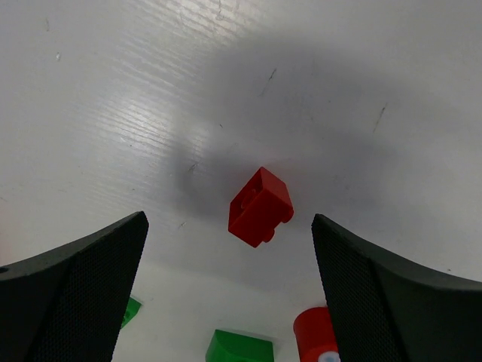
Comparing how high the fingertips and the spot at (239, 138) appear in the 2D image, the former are lower.
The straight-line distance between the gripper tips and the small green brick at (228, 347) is 4.9 in.
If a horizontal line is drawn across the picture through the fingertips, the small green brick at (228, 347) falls below it.
